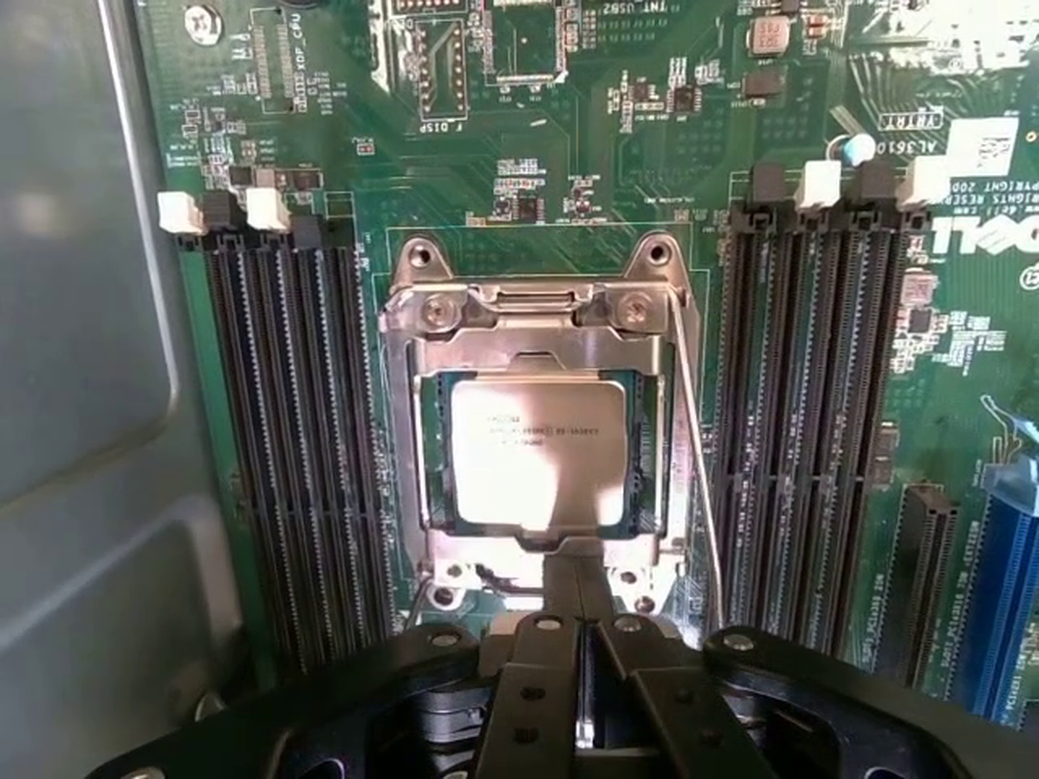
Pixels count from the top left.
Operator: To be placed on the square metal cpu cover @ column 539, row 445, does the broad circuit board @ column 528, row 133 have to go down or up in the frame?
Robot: Down
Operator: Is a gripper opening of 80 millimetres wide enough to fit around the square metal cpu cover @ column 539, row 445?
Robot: Yes
